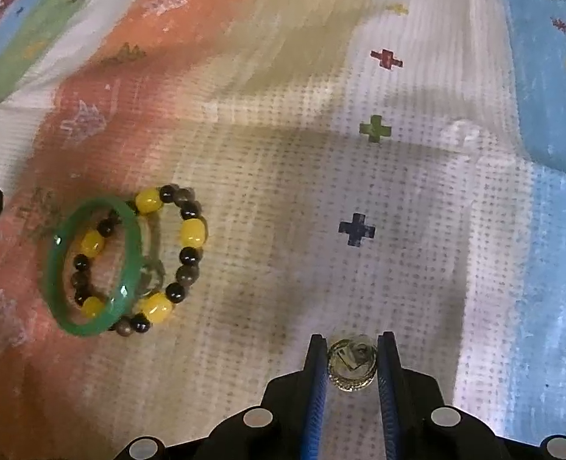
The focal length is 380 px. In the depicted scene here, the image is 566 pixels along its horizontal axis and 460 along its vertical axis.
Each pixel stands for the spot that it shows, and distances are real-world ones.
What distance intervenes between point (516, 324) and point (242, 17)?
0.853 feet

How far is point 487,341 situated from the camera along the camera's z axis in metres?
0.14

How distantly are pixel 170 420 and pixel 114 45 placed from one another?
0.27 m

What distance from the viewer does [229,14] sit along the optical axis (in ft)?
0.80

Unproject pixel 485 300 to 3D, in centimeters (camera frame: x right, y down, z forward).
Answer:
(9.0, 3.1, 14.8)

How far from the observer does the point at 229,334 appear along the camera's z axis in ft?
0.53

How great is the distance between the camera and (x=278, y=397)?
86 millimetres

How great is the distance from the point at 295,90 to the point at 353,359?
149 mm

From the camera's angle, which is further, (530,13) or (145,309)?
(530,13)

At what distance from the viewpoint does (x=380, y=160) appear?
0.18 m

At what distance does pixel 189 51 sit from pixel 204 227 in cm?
13.4

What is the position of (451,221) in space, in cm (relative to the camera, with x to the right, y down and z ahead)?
(7.8, -0.5, 16.3)

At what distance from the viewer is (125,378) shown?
6.36 inches

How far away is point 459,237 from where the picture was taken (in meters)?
0.16

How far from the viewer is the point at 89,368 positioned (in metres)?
0.17

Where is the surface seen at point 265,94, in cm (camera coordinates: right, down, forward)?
(-1.2, -7.7, 20.5)

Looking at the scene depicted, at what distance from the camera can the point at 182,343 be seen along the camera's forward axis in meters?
0.16

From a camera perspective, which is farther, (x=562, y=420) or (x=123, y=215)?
(x=123, y=215)

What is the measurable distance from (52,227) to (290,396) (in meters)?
0.18

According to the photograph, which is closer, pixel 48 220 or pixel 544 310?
pixel 544 310

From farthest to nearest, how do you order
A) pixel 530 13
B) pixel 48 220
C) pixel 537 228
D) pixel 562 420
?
pixel 530 13 > pixel 48 220 > pixel 537 228 > pixel 562 420

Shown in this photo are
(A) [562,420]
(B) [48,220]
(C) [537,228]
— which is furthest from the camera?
(B) [48,220]

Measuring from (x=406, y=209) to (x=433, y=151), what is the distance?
1.44 inches
